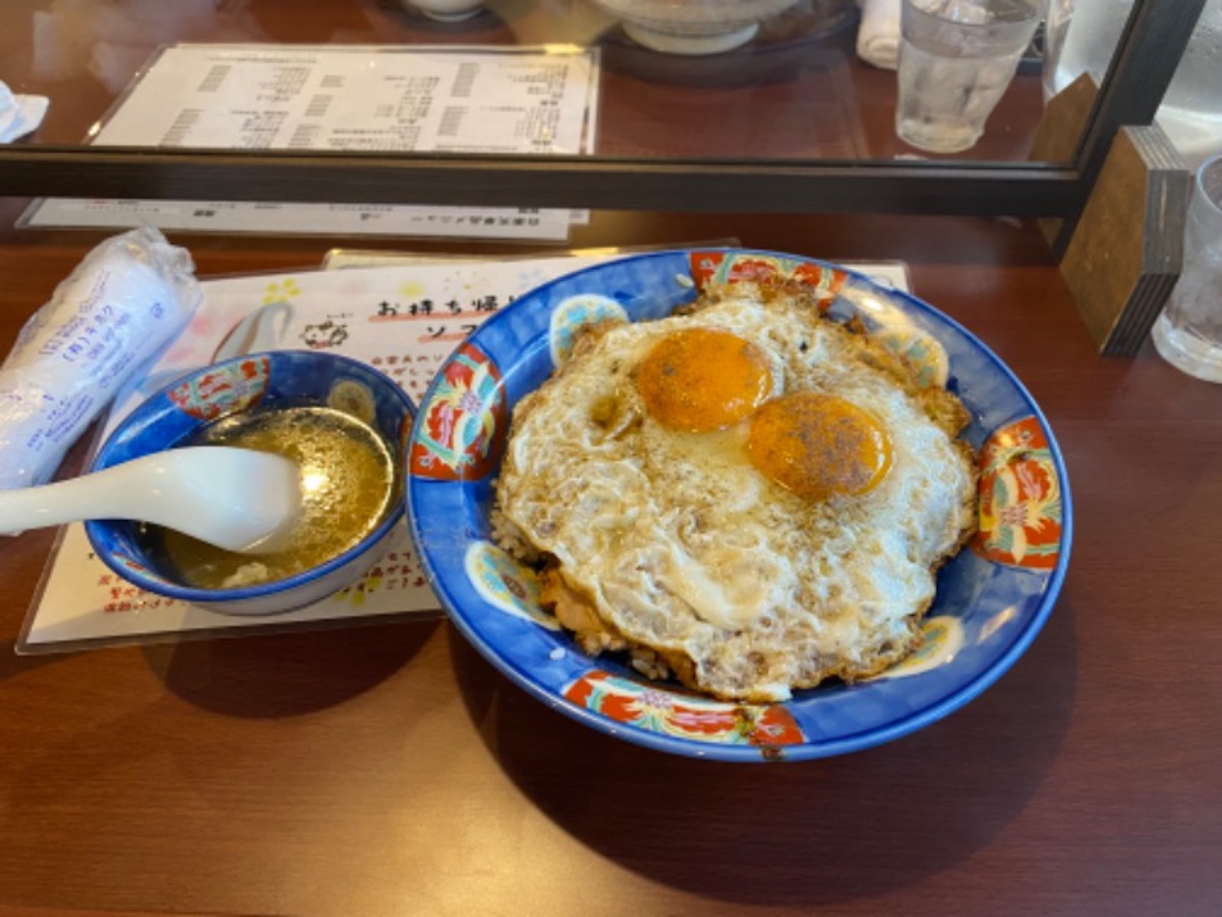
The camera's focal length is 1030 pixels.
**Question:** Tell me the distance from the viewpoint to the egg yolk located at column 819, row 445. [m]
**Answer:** About 0.325 meters.

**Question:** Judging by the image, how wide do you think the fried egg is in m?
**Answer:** Somewhere near 0.150 meters.

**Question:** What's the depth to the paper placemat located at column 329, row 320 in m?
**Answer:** Approximately 0.441 meters.

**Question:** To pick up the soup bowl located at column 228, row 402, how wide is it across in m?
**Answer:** The soup bowl located at column 228, row 402: about 0.119 meters.

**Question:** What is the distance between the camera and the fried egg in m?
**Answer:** Looks like 0.328 meters.

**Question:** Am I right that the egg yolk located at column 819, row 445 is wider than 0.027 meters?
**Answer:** yes

